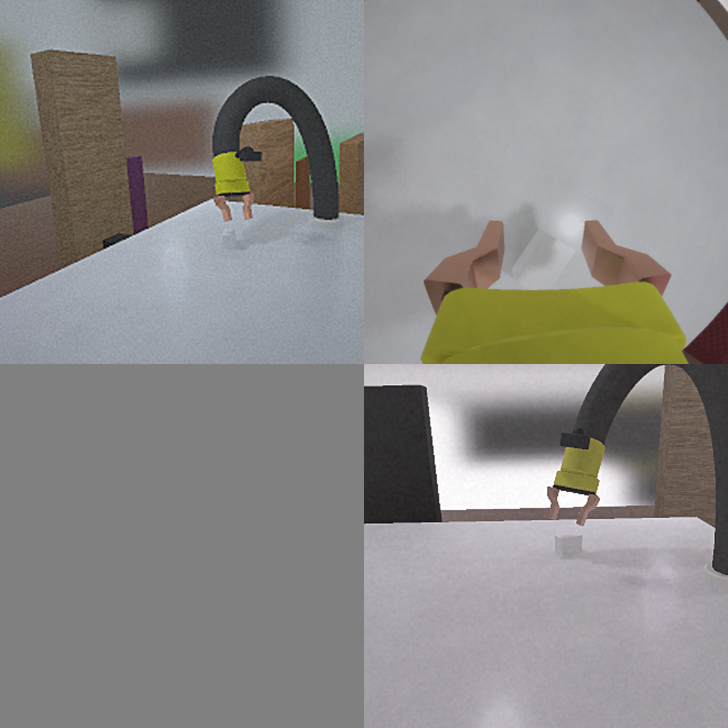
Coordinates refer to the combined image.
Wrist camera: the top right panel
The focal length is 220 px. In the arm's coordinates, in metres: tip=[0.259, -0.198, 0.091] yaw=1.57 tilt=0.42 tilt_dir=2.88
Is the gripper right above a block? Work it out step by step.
Block: at (541, 262)
Spot straight below the gripper: (529, 226)
Gap right in the picture ≈ 0.006 m
Gap up in the picture ≈ -0.026 m
Picture right, in the arm's axes = (cos(yaw), sin(yaw)) = (cos(1.57), sin(1.57)) = (0.001, 1.000)
Picture up, in the arm's axes = (-sin(yaw), cos(yaw)) = (-1.000, 0.001)
Move = gap right · picture right + gap up · picture up = 0.006 · (0.001, 1.000) + (-0.026) · (-1.000, 0.001) = (0.026, 0.006) m
Goal = tip + move = (0.259, -0.198) + (0.026, 0.006) = (0.285, -0.192) m
Length of the move = √(0.026² + 0.006²) = 0.027 m
Lined up (within 0.02 m)? 0.027 ≥ 0.02, so no
